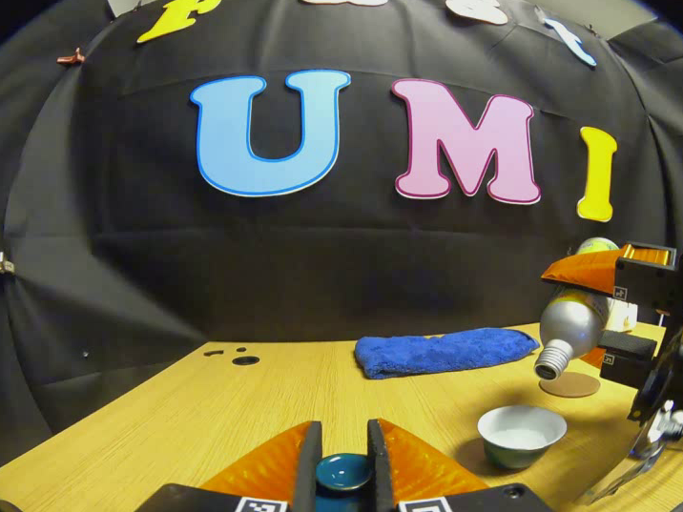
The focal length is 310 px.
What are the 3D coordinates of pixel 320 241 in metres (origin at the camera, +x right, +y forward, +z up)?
(-0.043, 0.618, 0.034)

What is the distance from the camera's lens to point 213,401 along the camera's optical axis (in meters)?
0.342

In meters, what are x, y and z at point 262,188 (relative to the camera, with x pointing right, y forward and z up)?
(-0.154, 0.577, 0.154)

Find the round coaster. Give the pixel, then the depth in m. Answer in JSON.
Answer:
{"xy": [569, 384], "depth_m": 0.315}

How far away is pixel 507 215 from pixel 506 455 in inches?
23.95

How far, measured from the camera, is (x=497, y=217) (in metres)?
0.636

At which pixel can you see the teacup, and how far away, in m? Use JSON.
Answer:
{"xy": [521, 434], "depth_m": 0.199}

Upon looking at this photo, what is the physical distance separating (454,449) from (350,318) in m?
0.441

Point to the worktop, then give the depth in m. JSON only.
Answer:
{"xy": [213, 411], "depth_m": 0.312}

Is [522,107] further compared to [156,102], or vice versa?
[522,107]

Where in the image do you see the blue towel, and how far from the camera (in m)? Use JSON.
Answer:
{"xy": [444, 352], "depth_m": 0.493}

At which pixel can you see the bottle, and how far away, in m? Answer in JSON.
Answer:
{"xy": [568, 325], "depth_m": 0.196}

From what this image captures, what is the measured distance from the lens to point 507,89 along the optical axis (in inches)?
23.38

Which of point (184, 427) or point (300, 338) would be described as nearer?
point (184, 427)

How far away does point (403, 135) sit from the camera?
23.51 inches

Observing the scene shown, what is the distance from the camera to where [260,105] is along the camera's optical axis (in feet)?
1.814

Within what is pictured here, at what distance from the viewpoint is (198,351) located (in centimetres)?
58.7

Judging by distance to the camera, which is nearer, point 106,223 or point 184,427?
point 184,427

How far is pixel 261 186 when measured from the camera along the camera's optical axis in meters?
0.576

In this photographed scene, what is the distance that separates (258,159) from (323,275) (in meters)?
0.301

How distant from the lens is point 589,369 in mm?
354

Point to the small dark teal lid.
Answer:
[343,472]

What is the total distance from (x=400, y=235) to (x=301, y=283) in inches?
9.27
